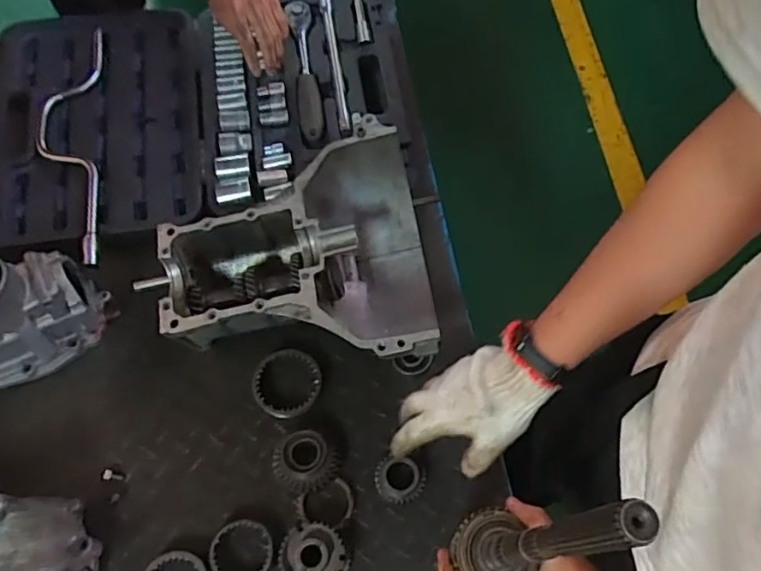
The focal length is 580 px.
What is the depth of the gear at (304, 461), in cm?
65.7
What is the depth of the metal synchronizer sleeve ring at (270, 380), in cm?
70.5
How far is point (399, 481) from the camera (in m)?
0.646
